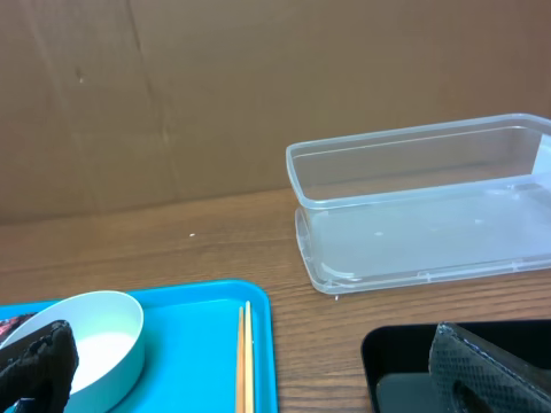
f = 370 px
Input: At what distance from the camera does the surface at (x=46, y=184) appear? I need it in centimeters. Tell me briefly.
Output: Close to 61.5 cm.
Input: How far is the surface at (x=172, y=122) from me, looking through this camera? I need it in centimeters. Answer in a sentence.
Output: The surface at (x=172, y=122) sits about 57.6 cm away.
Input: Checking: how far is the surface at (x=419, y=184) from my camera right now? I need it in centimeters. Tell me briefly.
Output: 51.8 cm, roughly.
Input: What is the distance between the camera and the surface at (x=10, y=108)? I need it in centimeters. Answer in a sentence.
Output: I'd estimate 55.2 cm.
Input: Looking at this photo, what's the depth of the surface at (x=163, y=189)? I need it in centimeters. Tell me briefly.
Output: About 63.0 cm from the camera.
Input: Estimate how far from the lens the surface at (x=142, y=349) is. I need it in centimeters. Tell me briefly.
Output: Depth: 31.1 cm.
